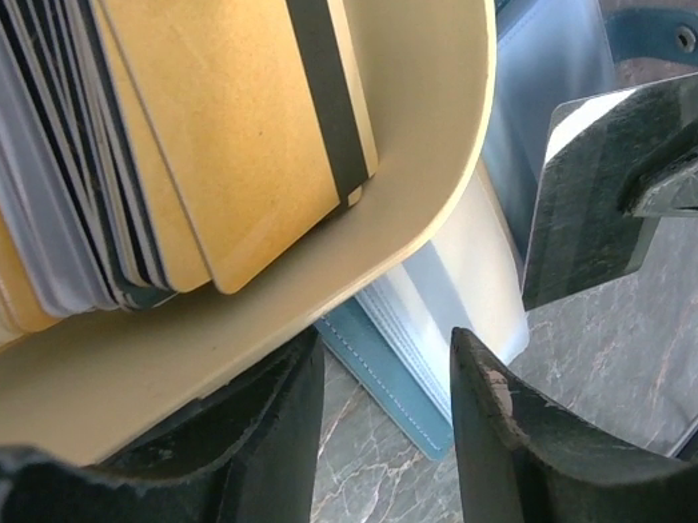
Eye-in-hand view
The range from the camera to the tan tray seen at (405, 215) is 11.3 cm.
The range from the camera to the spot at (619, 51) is 21.2 cm.
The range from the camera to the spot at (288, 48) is 10.0 cm.
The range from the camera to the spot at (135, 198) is 8.4 cm.
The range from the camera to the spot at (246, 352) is 9.3 cm.
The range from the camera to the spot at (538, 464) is 6.5 cm.
